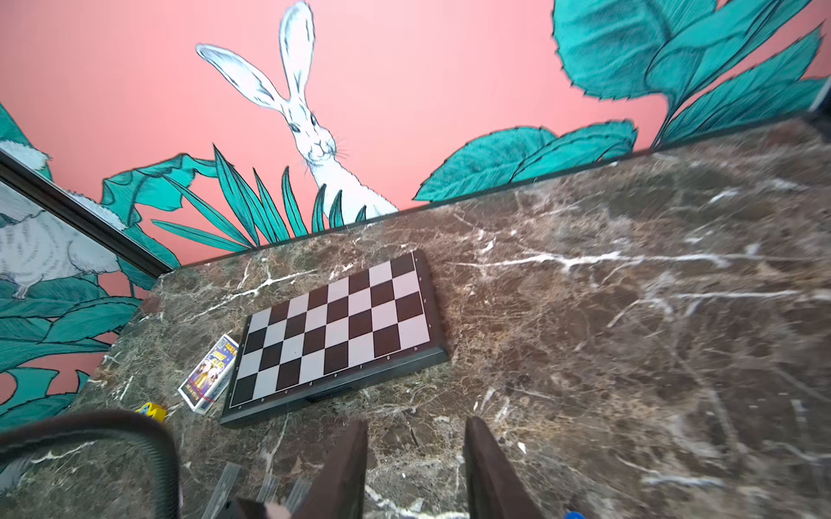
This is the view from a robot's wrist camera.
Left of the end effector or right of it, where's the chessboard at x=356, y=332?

left

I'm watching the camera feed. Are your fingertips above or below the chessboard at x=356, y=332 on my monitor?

below

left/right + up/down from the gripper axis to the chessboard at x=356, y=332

6.8 cm to the left; 13.3 cm down

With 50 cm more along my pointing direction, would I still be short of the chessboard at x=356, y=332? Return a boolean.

false

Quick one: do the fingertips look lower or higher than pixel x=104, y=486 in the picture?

higher

